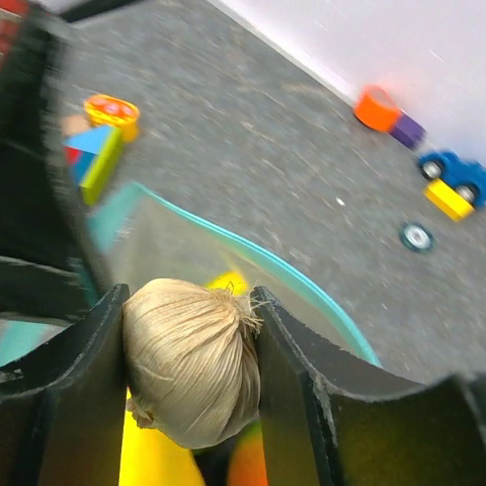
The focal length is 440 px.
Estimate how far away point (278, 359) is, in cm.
8.5
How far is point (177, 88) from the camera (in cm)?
60.2
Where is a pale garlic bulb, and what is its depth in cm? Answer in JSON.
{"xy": [191, 365], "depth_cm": 11.3}
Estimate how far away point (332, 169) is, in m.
0.546
